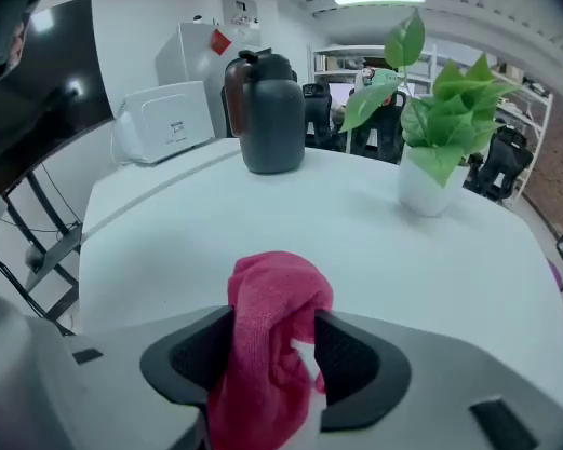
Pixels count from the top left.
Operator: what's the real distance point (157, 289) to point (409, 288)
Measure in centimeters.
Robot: 24.4 centimeters.
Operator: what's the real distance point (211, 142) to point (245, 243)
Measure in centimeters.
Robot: 62.6 centimeters.
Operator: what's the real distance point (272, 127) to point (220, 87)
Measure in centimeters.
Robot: 106.4 centimeters.
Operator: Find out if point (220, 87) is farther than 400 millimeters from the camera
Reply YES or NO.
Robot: YES.
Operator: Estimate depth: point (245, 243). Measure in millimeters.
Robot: 180 millimeters.
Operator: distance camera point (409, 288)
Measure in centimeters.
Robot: 12.1 centimeters.
